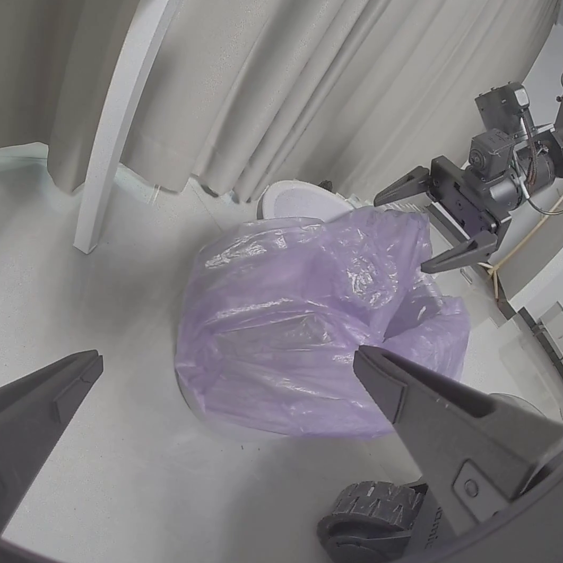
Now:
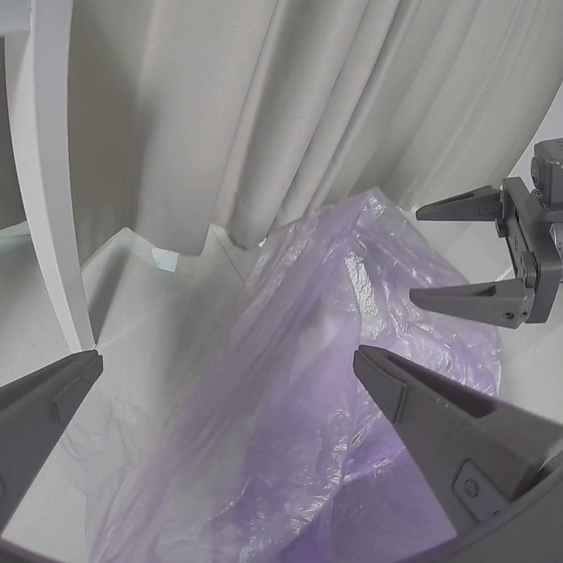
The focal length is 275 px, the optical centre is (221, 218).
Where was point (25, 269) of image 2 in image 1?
[31, 183]
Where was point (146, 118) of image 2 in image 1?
[162, 68]
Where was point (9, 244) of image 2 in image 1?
[9, 164]
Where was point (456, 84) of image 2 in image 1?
[396, 93]
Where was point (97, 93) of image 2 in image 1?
hidden
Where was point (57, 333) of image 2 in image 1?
[60, 234]
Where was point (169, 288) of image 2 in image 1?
[155, 214]
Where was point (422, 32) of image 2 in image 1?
[373, 46]
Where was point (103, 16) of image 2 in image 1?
out of view
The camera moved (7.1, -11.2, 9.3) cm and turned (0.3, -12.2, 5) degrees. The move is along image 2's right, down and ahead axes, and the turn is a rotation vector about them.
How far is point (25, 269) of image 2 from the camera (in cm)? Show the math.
Match in image 1: (31, 183)
Lens distortion: too large to triangulate
Depth ≈ 37.4 cm
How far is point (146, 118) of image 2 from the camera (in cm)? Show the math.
Match in image 1: (162, 68)
Lens distortion: too large to triangulate
Depth ≈ 34.9 cm
